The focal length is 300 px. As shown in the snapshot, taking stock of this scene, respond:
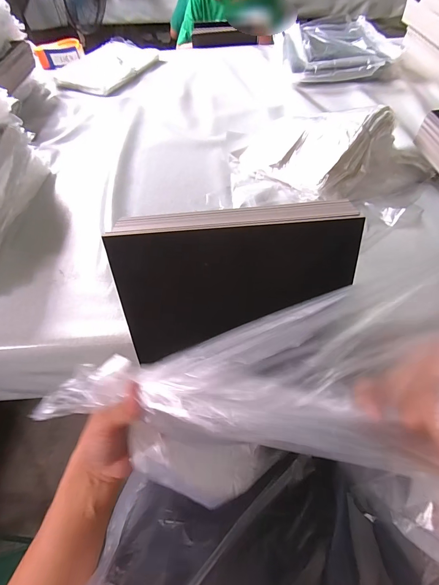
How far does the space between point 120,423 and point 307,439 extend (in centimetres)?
14.7

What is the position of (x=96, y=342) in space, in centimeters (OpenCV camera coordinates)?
(-18.0, 7.4, 43.2)

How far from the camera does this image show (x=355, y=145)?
577 mm

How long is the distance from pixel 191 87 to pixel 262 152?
1.482 feet

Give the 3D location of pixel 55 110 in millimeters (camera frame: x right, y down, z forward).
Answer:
(-489, -541, 879)

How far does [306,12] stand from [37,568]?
103.42 inches

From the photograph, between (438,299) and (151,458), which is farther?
(151,458)

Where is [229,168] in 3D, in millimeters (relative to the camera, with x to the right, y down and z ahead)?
(23, -284, 675)

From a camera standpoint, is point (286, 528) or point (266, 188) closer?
point (286, 528)

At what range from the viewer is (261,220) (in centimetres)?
31.1

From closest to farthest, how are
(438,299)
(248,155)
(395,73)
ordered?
(438,299)
(248,155)
(395,73)

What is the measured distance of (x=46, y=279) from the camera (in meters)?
0.510

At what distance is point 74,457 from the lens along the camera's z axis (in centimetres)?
26.7

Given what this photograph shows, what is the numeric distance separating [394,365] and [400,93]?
95.8 centimetres

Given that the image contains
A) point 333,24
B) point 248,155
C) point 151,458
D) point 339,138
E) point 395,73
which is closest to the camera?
point 151,458

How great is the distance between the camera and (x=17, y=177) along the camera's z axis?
565mm

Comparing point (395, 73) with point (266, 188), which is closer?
point (266, 188)

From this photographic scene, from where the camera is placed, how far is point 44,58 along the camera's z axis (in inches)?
39.16

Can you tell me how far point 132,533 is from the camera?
10.83 inches

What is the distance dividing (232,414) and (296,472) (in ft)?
0.753

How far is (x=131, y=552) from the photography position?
25.5 cm

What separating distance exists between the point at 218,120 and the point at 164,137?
0.160 m

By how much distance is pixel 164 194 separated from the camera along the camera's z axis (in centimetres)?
63.8
